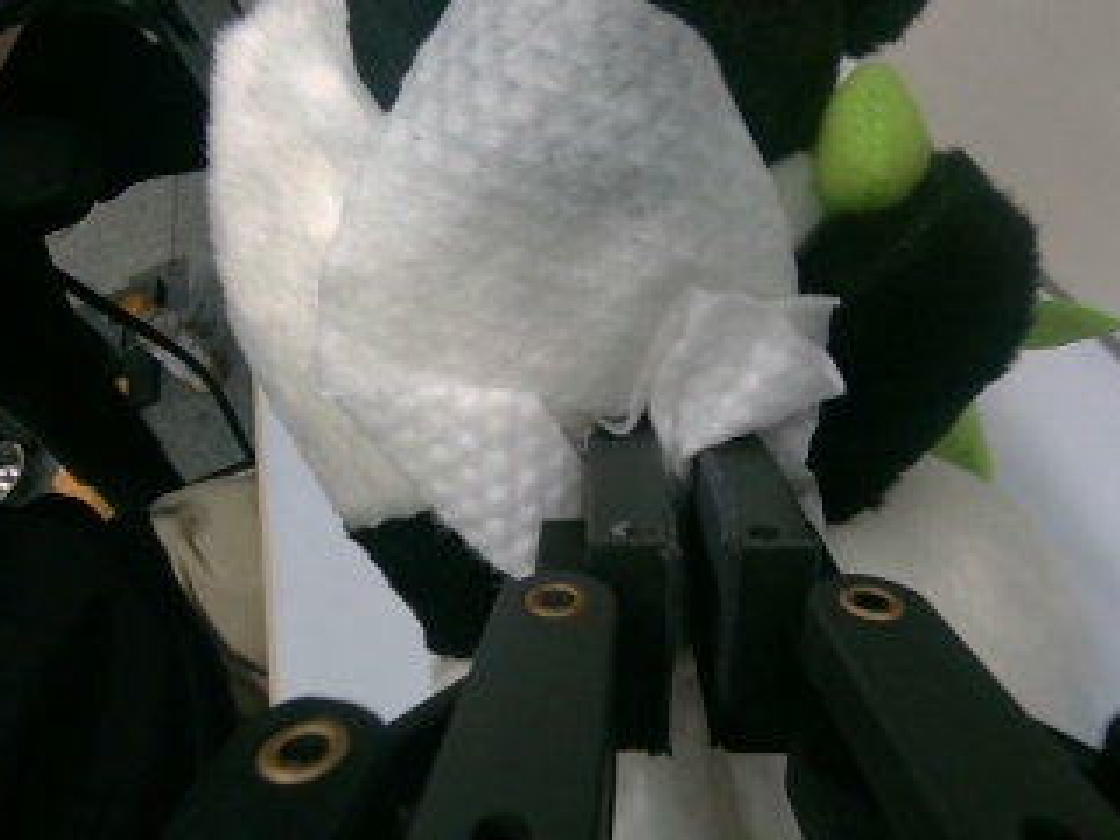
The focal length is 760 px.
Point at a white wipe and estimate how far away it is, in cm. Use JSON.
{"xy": [561, 194], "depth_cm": 9.0}
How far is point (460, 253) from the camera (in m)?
0.093
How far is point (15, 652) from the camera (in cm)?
31.3
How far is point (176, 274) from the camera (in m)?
1.438
